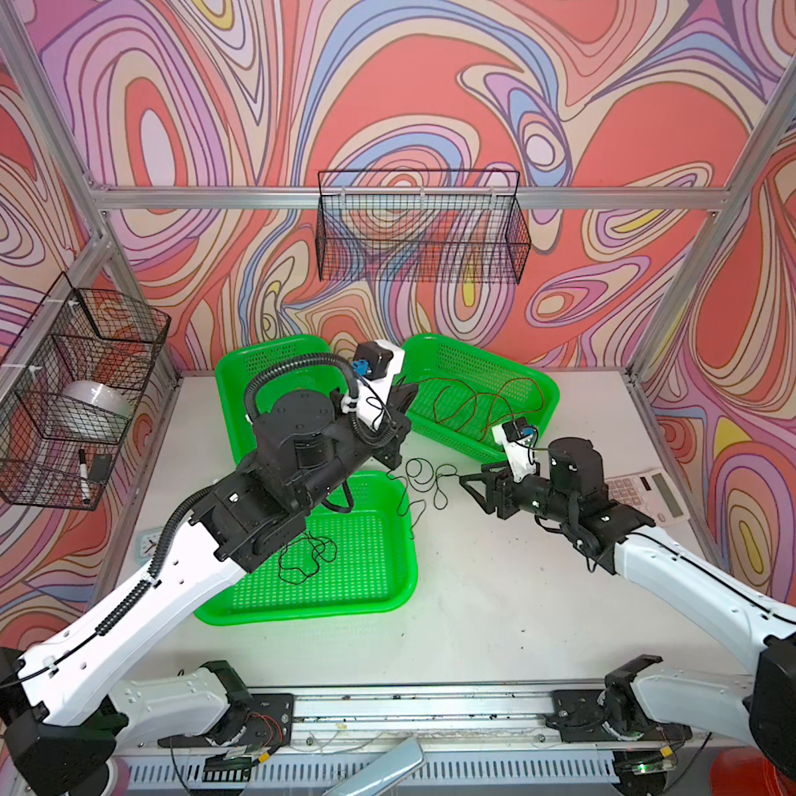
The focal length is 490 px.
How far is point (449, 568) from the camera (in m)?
0.907
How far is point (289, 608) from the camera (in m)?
0.865
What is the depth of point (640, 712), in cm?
64.2
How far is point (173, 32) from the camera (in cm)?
75.2
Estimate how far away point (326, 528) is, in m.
0.954
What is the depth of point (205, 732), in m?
0.625
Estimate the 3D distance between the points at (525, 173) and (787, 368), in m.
0.570
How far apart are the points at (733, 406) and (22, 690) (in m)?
1.131
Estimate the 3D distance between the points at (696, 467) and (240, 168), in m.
1.113
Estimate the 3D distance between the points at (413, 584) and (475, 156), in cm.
77.6
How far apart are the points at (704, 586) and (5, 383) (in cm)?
92.0
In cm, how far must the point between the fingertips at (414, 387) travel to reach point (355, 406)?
13.0
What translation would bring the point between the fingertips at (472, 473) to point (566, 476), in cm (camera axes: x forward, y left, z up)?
-17.8, -9.3, 1.5
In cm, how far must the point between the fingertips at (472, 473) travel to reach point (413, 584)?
20.8
